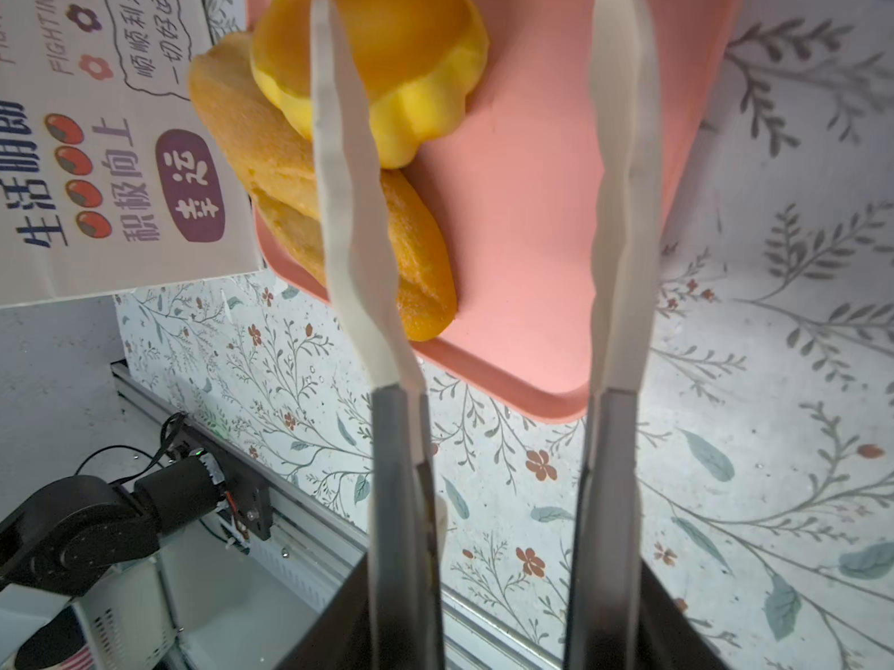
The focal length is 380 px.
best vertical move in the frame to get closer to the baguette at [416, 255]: up
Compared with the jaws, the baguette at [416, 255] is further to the left in the image.
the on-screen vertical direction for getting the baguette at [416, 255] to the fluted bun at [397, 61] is up
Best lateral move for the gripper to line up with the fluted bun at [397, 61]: left.
